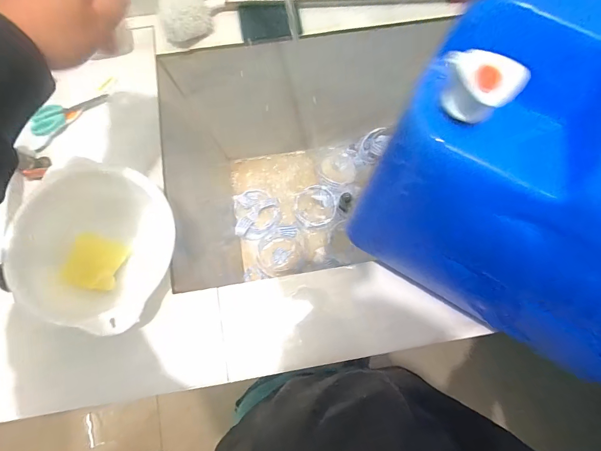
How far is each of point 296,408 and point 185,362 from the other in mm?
187

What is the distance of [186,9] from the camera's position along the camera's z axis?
0.52 m

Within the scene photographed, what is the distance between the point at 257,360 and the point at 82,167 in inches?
14.17

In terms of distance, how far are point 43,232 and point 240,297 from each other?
26.9 centimetres

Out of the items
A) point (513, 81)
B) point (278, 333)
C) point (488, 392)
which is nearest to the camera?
point (513, 81)

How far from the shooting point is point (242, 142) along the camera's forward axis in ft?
3.17

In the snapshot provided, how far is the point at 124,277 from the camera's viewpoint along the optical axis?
1.503 ft

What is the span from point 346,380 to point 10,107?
397 mm

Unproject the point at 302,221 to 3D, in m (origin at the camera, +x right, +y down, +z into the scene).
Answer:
(0.005, -0.011, 0.909)

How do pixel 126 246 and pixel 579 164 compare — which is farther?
pixel 126 246

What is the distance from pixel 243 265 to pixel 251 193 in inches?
7.84

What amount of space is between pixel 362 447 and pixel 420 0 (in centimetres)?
59.7

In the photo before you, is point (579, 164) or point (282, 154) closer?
point (579, 164)

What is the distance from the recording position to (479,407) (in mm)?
1167

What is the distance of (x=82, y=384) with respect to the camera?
1.573 feet

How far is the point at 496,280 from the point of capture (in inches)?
13.11

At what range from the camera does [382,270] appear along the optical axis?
19.03 inches

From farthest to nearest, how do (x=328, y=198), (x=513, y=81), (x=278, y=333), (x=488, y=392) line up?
(x=488, y=392)
(x=328, y=198)
(x=278, y=333)
(x=513, y=81)

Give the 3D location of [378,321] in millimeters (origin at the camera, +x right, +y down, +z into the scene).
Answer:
(115, 141, 487)

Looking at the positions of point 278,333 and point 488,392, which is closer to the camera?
point 278,333

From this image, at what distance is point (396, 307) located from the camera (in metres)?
0.48

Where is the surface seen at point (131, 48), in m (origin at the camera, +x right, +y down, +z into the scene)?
(-0.298, -0.311, 0.583)

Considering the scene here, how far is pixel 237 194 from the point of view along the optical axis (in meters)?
0.94
